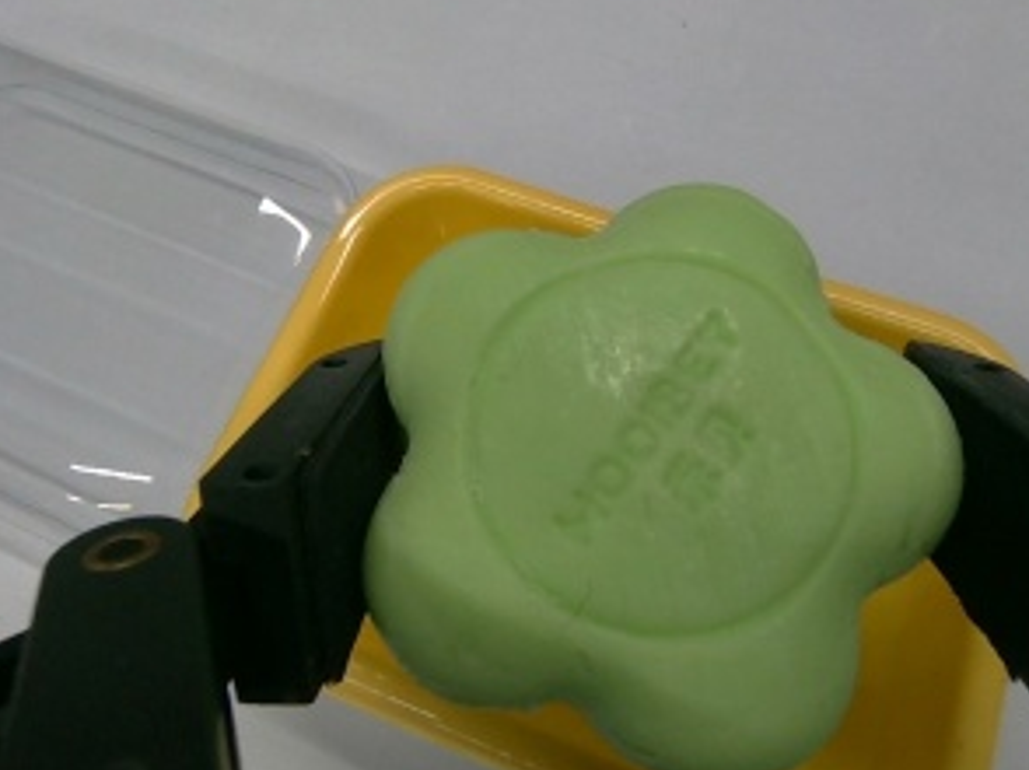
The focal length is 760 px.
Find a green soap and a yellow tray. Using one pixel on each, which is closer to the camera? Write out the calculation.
Green soap: pixel (680, 477), depth ~ 6.8 cm
Yellow tray: pixel (915, 736), depth ~ 11.5 cm
Comparison: 6.8 < 11.5
Answer: green soap
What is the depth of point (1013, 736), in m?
0.14
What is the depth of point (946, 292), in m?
0.17
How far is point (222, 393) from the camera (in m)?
0.17
